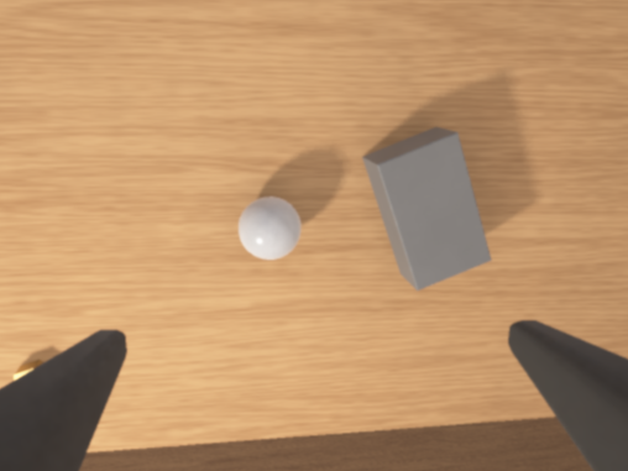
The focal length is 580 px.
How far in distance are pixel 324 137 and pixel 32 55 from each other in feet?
0.639

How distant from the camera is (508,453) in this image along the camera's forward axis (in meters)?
1.339

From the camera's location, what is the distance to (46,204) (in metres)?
0.382

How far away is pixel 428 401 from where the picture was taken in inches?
19.05

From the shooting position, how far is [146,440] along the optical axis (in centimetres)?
44.5

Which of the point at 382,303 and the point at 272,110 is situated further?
the point at 382,303

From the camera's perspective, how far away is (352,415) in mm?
474

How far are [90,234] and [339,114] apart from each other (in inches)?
7.51

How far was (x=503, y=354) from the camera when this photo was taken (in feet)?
1.591

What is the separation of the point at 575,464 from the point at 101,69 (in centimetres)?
142.3

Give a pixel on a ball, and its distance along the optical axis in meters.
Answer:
[270,228], 0.373 meters

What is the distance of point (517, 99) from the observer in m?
0.426

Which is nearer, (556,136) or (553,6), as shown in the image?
(553,6)

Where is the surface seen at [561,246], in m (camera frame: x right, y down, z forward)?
(0.195, 0.009, 0.467)

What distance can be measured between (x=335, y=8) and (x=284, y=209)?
13.6cm

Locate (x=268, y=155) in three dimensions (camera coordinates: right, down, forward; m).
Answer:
(-0.032, -0.056, 0.402)

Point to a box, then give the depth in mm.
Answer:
[428,207], 395 mm

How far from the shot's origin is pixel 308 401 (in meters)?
0.462
